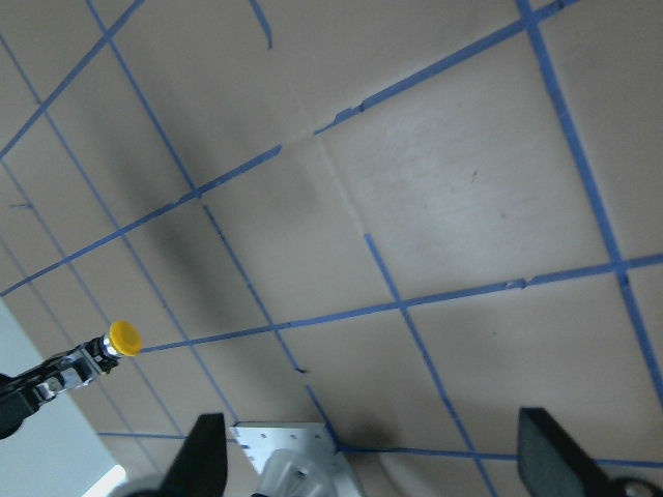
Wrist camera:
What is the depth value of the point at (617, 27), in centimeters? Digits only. 37.2
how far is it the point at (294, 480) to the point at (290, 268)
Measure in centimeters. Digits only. 40.1
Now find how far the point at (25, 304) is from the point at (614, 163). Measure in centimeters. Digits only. 133.9
